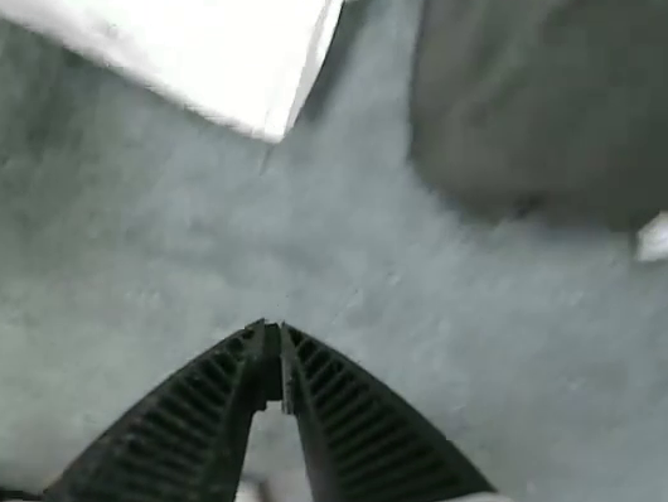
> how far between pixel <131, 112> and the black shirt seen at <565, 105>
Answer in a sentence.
That's roughly 6.7 inches.
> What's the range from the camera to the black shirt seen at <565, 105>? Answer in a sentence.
It's 8.7 inches away.
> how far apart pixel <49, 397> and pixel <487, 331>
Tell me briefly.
8.0 inches
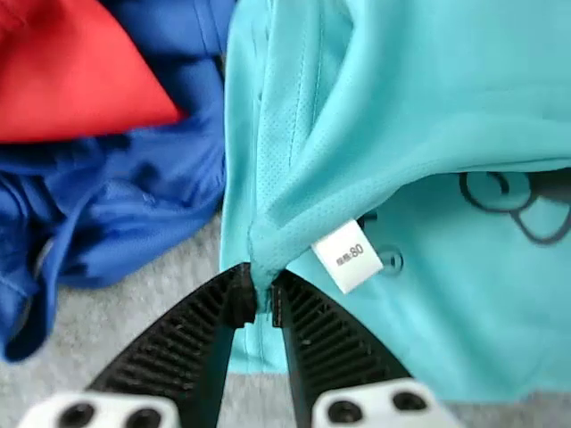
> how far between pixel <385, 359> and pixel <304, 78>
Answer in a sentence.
That's roughly 3.5 inches.
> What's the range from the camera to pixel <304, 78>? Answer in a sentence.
It's 5.2 inches away.
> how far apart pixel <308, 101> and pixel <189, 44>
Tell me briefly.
2.5 inches
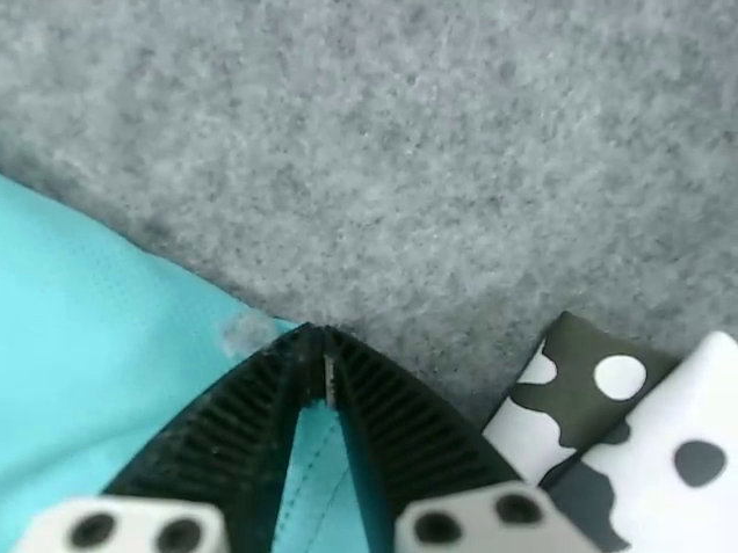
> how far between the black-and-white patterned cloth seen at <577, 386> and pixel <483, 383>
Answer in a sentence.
That's roughly 0.8 inches.
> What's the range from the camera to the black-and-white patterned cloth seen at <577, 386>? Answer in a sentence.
It's 4.5 inches away.
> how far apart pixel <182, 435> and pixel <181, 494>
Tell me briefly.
0.5 inches
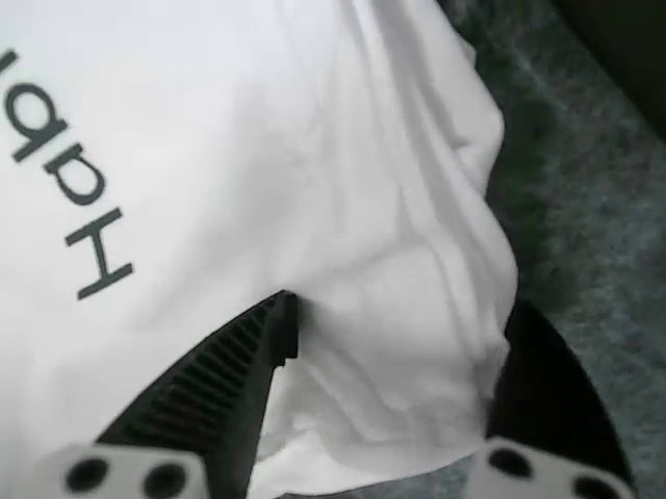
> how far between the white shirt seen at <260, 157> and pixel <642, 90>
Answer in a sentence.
That's roughly 3.2 inches.
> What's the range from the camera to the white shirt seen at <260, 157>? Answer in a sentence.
It's 4.4 inches away.
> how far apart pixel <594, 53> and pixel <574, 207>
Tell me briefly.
1.3 inches
